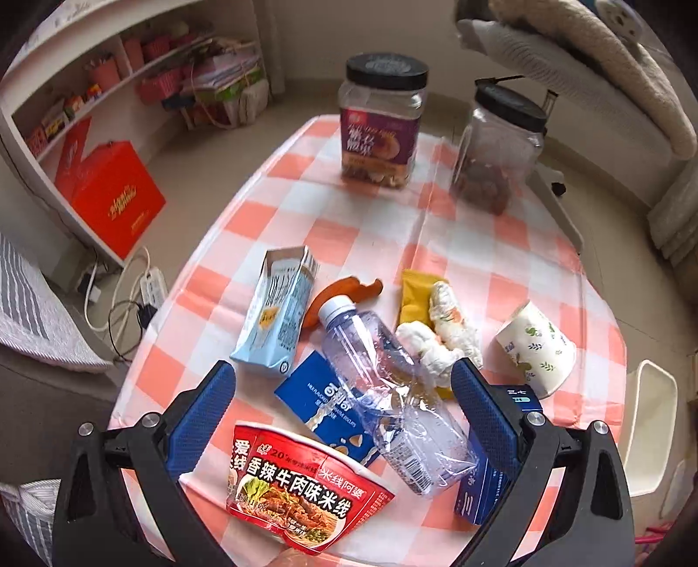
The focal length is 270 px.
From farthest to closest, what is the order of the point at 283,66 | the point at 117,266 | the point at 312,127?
1. the point at 283,66
2. the point at 117,266
3. the point at 312,127

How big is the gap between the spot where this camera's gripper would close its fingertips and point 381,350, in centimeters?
7.6

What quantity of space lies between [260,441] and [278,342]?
0.284 feet

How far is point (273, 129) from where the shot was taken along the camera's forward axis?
2.991 ft

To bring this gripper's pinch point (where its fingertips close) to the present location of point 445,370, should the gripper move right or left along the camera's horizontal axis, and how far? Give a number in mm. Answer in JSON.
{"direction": "right", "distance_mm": 81}

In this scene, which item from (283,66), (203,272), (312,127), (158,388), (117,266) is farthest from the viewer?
(283,66)

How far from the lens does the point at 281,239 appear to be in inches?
12.33

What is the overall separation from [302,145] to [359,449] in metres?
0.43

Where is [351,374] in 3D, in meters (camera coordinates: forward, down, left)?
(0.196, 0.065, -0.006)

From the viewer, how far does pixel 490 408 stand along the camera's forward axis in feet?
0.25

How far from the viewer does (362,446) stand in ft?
0.63

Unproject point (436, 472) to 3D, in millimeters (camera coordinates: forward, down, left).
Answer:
(146, 127, -64)

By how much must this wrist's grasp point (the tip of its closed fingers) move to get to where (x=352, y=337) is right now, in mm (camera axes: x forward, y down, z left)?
(76, 3, -7)

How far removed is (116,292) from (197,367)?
0.64 metres

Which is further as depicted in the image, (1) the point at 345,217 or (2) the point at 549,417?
(1) the point at 345,217

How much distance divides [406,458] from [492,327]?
17.1 centimetres

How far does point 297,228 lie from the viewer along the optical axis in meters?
0.32

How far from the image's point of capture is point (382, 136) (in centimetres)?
27.4

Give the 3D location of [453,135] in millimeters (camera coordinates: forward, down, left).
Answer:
(868, -601, -432)

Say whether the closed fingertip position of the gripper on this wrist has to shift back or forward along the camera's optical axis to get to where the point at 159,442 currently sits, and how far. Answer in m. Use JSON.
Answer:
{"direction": "back", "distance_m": 0.075}

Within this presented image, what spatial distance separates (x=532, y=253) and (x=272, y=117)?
3.646 ft

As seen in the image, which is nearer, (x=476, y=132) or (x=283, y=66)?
(x=476, y=132)

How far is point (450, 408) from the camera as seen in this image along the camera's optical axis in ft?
0.71

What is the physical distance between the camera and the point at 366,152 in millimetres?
305

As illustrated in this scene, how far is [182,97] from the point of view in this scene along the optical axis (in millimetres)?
765

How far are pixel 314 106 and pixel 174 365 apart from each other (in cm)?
116.6

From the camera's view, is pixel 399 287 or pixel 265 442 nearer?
pixel 265 442
